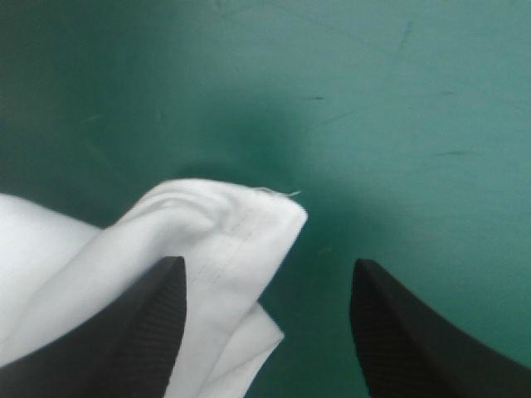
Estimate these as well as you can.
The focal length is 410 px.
Sliding the camera sideways to get the bare teal-green desk cover @ (382, 108) out of the shot quickest, which way should it move, right or left?

left

If you stood behind the camera looking the way it points, which hand would be on the side of the bare teal-green desk cover @ (382, 108): left or right?

right

